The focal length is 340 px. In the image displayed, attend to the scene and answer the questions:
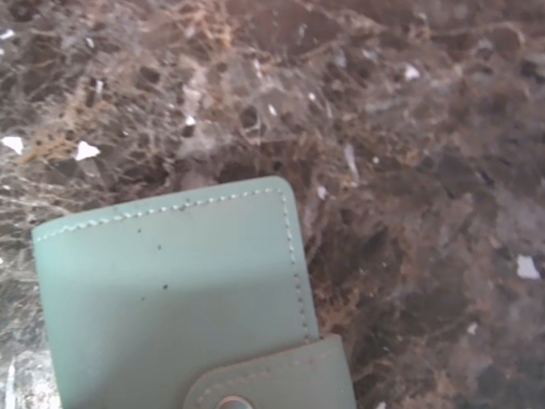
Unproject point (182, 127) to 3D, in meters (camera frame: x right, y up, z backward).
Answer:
(-0.032, 0.025, -0.118)

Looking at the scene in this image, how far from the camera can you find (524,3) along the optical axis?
13.1 cm

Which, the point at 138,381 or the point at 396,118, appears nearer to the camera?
the point at 138,381

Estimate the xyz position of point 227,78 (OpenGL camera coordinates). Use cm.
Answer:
(-1.6, 4.0, -12.0)

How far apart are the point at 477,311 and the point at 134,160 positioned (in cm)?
12.2

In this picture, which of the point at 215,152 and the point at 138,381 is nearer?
the point at 138,381

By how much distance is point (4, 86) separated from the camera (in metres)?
0.112

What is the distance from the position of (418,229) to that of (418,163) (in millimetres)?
20

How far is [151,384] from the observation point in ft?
0.256

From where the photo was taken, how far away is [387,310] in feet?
0.391

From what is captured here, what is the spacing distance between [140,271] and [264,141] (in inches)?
2.37

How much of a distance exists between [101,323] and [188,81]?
0.264 feet

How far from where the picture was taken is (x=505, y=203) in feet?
0.412

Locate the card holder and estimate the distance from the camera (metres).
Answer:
[177,296], 0.082 metres

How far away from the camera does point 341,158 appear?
4.80 inches

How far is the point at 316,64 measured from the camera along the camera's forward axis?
124 mm

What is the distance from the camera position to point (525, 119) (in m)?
0.128
